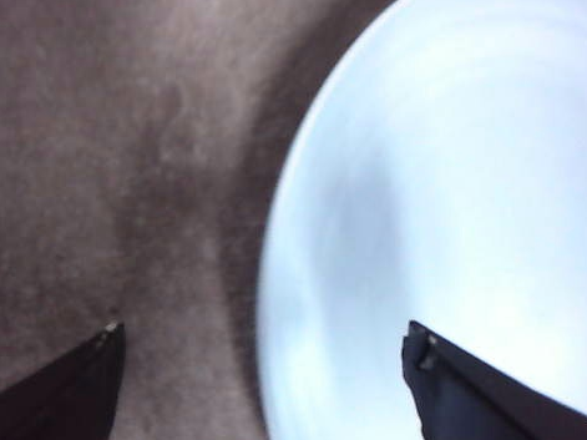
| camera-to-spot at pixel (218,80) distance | 14.7 cm. |
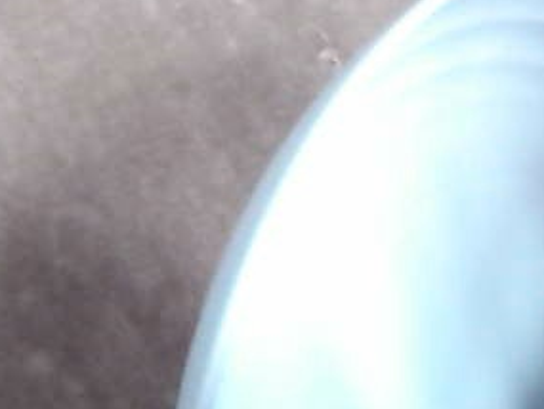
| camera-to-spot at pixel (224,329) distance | 11.7 cm. |
